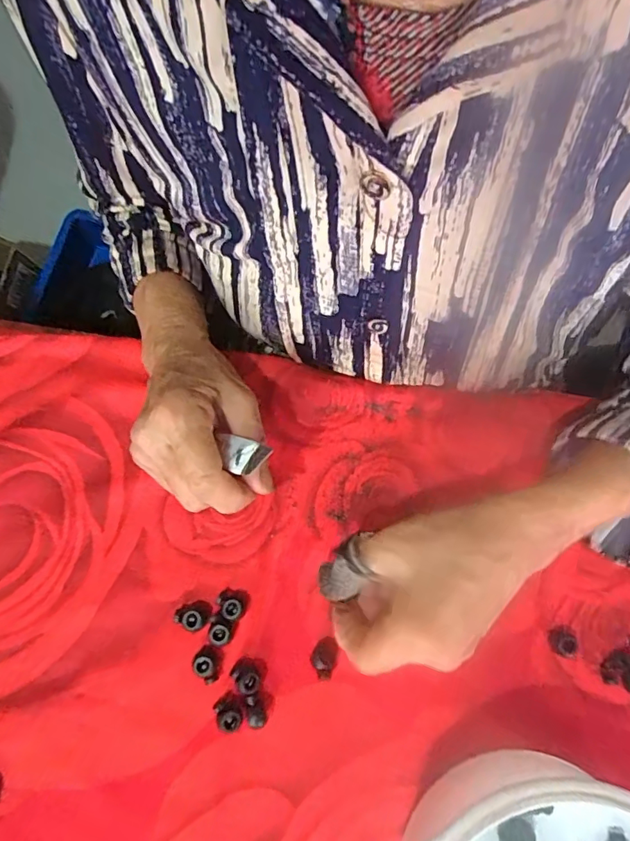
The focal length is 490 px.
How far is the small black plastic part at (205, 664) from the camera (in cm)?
29.8
